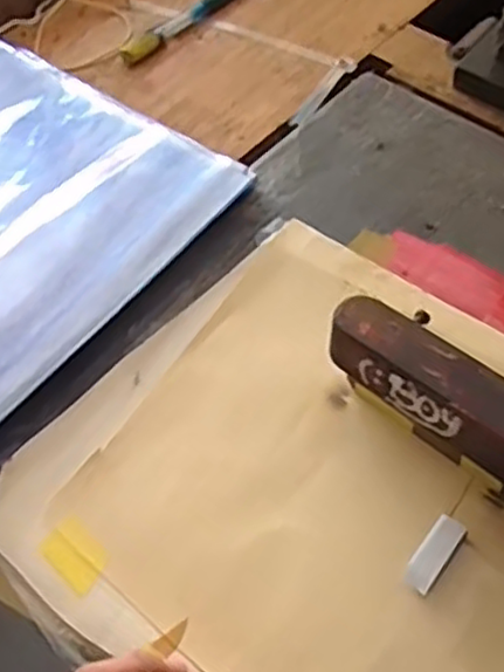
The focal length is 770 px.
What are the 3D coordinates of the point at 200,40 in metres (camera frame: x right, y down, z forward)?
(-0.037, -0.213, 0.544)

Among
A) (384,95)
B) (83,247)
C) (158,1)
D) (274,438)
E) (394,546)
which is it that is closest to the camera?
(394,546)

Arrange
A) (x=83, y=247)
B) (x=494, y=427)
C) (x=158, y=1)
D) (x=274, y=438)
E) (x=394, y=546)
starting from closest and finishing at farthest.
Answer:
(x=494, y=427), (x=394, y=546), (x=274, y=438), (x=83, y=247), (x=158, y=1)

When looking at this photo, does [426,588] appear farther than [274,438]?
No

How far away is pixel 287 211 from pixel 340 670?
243 millimetres

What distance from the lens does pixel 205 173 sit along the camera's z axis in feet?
1.429

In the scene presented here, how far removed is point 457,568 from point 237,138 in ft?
0.959

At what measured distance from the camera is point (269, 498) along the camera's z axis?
341 millimetres

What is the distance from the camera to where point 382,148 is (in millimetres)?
466

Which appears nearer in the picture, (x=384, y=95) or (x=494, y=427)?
(x=494, y=427)

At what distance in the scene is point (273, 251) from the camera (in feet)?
1.381

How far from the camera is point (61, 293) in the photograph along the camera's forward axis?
1.283ft

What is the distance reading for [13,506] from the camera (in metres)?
0.348

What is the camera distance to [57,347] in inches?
14.69

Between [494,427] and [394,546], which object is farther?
[394,546]

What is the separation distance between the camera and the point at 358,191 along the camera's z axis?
445 millimetres

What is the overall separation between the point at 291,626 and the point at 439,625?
5.8 centimetres

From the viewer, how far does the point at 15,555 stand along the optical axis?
1.102 ft

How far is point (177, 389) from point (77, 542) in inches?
3.25

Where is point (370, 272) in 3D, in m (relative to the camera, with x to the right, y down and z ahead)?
(0.064, -0.034, 0.411)

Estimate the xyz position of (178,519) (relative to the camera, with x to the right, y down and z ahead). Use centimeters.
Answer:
(-3.2, 7.8, 33.8)

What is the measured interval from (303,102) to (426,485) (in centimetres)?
27.5

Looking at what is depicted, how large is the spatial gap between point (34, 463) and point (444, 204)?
0.261m
